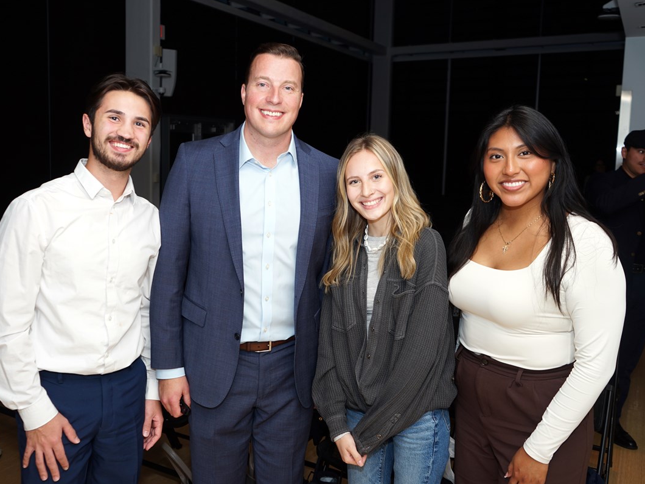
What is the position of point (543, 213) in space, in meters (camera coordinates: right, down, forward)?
(0.66, -0.08, 1.74)

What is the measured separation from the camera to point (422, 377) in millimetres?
1722

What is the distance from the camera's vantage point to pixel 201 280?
1878 millimetres

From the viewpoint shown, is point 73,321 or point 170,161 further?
point 170,161

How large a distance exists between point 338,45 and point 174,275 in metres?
8.37

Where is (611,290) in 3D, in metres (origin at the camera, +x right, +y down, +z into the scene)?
(0.77, 0.13, 1.56)

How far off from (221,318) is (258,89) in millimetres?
765

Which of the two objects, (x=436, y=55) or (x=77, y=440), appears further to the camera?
(x=436, y=55)

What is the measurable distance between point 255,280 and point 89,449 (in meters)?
0.73

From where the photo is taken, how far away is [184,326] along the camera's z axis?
1.93 metres

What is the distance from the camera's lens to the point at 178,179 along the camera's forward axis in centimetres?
186

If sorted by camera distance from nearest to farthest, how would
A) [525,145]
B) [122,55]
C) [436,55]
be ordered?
[525,145]
[122,55]
[436,55]

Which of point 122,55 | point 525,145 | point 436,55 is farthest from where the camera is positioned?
point 436,55

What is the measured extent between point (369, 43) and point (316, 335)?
8.77m

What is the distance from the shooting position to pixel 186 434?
11.6 feet

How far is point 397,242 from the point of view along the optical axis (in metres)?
1.81

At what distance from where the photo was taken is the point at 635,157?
3.77 metres

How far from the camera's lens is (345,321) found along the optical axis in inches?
71.3

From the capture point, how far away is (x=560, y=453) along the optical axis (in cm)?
167

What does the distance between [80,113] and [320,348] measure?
4340 mm

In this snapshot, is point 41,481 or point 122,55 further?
point 122,55

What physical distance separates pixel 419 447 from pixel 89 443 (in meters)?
1.01

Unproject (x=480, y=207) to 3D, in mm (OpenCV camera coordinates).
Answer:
(528, -116, 1944)
